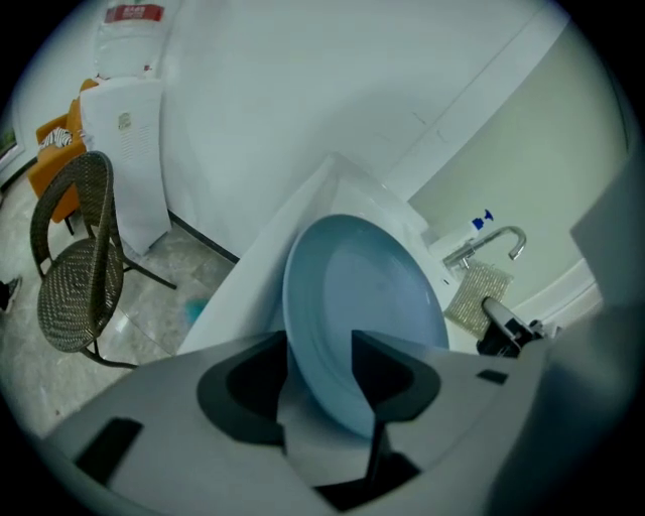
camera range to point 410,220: 41.2 centimeters
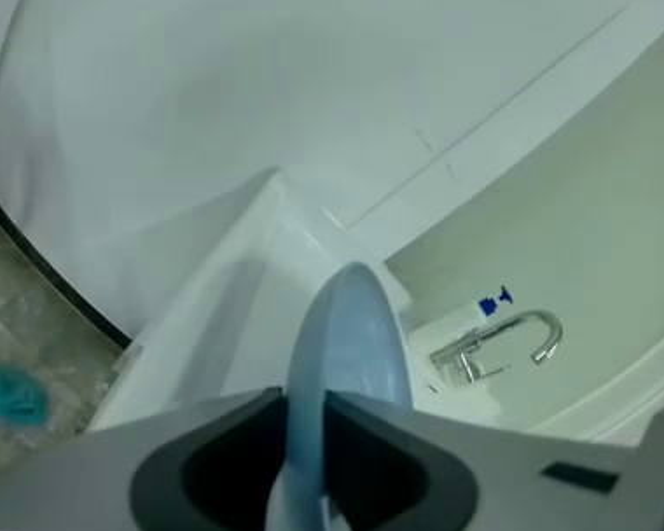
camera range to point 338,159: 40.7 centimeters
